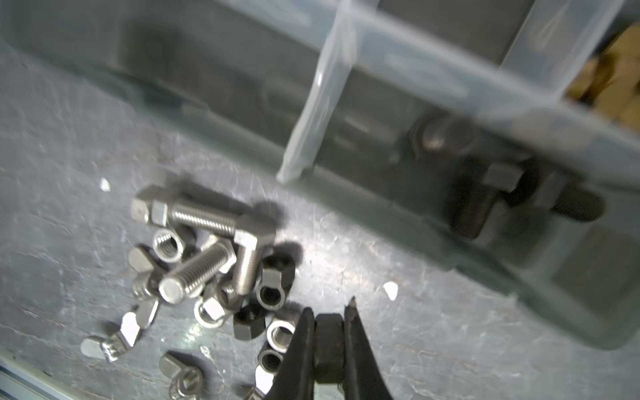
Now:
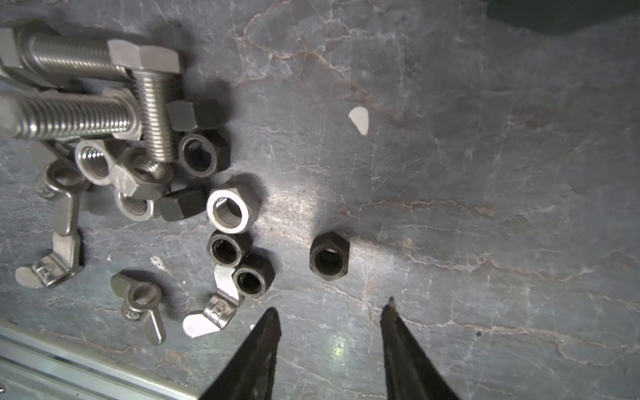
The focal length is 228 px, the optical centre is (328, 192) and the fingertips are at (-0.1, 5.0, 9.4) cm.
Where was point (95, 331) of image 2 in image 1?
[125, 396]
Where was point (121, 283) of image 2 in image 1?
[171, 365]
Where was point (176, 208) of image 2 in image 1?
[248, 332]
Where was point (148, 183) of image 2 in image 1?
[229, 311]
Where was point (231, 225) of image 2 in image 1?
[282, 346]
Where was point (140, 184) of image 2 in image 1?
[225, 312]
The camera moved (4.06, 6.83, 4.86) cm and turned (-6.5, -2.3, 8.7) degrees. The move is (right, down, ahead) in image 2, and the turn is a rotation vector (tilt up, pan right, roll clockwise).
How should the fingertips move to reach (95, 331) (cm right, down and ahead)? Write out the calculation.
Same point in image 1: (125, 396)
Lens distortion: small
With the camera's turn undone = (125, 396) rotated by (6.5, 2.3, -8.7) degrees = (185, 372)
Shift in x = 185 − 95 = 90 px
Pixels from centre = 185 − 328 = -143 px
Depth = (focal length × move right − pixels from centre × move ahead) ÷ shift = (228 × 4.06 − (-143) × 4.86) ÷ 90 = (925.68 − (-694.98)) ÷ 90 = 1620.66 ÷ 90 = 18.0 cm
Right of the camera ≈ -18.6 cm
Down from the camera ≈ 10.4 cm
From the fingertips = (right, down, depth) − fingertips = (-18.6, 10.4, 18.0) − (-0.1, 5.0, 9.4) = (-18.5, 5.4, 8.6) cm
Between the fingers? no
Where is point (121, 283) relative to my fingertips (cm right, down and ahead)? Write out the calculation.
Same point in image 1: (171, 365)
Lens distortion: small
With the camera's turn undone = (171, 365) rotated by (6.5, 2.3, -8.7) degrees = (219, 342)
Shift in x = 219 − 121 = 98 px
Pixels from centre = 219 − 328 = -109 px
Depth = (focal length × move right − pixels from centre × move ahead) ÷ shift = (228 × 4.06 − (-109) × 4.86) ÷ 98 = (925.68 − (-529.74)) ÷ 98 = 1455.42 ÷ 98 = 14.9 cm
Right of the camera ≈ -13.6 cm
Down from the camera ≈ 5.6 cm
From the fingertips = (right, down, depth) − fingertips = (-13.6, 5.6, 14.9) − (-0.1, 5.0, 9.4) = (-13.5, 0.6, 5.5) cm
Between the fingers? no
